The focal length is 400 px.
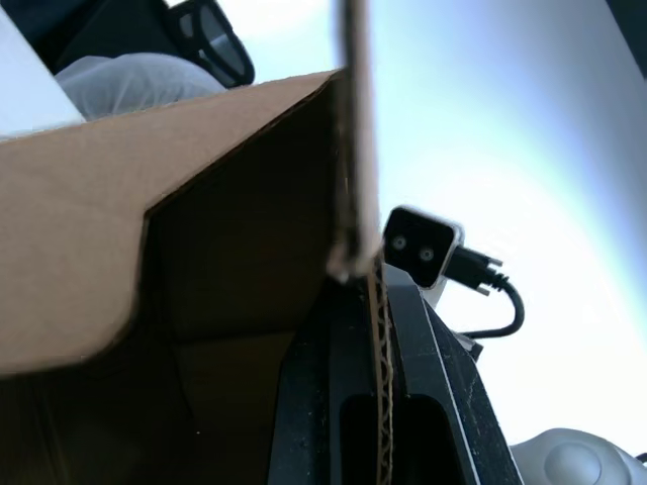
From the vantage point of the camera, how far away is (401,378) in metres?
0.063

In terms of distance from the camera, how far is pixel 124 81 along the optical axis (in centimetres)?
74.6

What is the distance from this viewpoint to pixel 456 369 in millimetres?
65

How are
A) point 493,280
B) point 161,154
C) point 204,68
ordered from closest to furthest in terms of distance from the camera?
1. point 161,154
2. point 493,280
3. point 204,68

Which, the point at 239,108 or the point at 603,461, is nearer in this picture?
the point at 239,108

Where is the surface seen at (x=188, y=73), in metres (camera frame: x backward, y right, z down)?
(-0.769, -0.261, -0.323)

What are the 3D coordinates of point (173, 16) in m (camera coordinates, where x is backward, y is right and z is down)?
(-0.839, -0.318, -0.473)

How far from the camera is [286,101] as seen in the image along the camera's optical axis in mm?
57

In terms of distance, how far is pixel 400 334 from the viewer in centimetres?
6.8

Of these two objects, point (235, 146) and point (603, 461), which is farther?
point (603, 461)

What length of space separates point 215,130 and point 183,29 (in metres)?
0.945

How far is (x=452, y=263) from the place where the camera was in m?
0.232

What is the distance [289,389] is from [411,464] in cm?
2.3

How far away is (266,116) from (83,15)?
1.021 meters

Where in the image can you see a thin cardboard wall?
(356, 140)

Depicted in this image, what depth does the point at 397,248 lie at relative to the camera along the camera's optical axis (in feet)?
0.799

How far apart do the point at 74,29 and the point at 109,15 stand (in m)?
0.079

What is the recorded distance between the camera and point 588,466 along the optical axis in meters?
0.263
